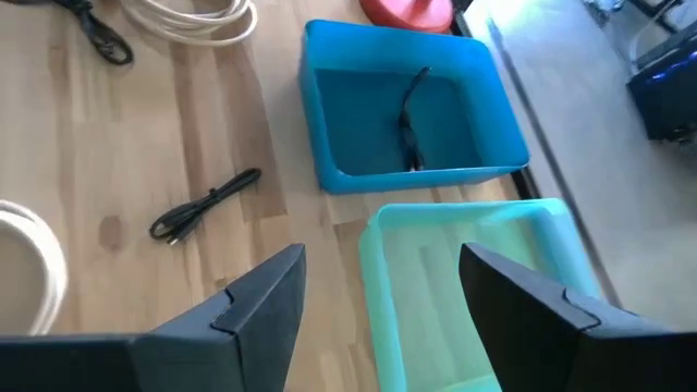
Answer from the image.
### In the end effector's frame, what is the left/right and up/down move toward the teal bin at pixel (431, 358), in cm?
Go 6.7 cm right and 22.9 cm down.

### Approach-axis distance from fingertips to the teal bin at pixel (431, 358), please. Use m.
0.186 m ahead.

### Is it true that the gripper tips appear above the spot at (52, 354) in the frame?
Yes.

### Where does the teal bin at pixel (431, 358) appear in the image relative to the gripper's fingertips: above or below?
The teal bin at pixel (431, 358) appears below the gripper's fingertips in the image.

